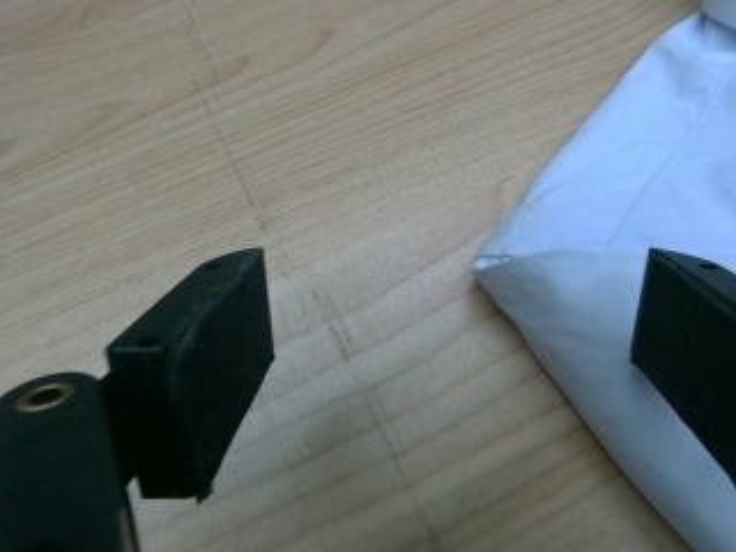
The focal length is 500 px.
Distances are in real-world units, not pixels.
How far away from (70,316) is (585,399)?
0.439 ft

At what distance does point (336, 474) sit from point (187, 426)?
5.3cm

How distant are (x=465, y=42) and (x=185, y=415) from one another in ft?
0.557

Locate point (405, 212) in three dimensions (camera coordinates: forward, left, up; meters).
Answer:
(0.149, -0.012, 0.019)

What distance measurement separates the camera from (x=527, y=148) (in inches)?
6.19

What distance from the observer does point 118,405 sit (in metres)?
0.071

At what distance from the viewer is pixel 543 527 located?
0.341ft

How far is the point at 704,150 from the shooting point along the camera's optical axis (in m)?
0.142

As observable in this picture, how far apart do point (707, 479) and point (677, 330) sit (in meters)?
0.034

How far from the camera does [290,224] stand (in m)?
0.150

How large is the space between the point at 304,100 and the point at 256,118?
18 millimetres

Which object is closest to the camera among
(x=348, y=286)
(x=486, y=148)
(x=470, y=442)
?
(x=470, y=442)

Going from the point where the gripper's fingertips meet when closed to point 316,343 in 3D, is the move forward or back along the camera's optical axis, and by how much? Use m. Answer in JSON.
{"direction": "forward", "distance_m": 0.020}

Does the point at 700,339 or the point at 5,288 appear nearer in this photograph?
the point at 700,339

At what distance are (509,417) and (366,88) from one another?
0.122m

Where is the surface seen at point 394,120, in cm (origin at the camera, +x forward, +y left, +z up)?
(16.8, -0.9, 5.2)

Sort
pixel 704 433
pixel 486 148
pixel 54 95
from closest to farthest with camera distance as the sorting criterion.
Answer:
pixel 704 433 → pixel 486 148 → pixel 54 95

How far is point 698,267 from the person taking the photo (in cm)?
8.0

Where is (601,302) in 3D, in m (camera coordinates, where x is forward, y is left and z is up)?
(0.106, -0.052, -0.006)

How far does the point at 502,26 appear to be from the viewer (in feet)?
0.621

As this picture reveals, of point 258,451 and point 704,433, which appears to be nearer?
point 704,433

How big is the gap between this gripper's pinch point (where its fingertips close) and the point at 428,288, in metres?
0.025

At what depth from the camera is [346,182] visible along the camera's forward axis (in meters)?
0.156

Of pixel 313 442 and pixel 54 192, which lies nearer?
pixel 313 442

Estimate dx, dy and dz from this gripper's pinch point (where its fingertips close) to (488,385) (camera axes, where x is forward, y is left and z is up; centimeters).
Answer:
(1.0, -0.9, -2.5)

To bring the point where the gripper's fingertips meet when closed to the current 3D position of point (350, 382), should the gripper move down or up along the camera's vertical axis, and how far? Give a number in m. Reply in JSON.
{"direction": "down", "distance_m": 0.024}

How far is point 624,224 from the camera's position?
0.133 meters
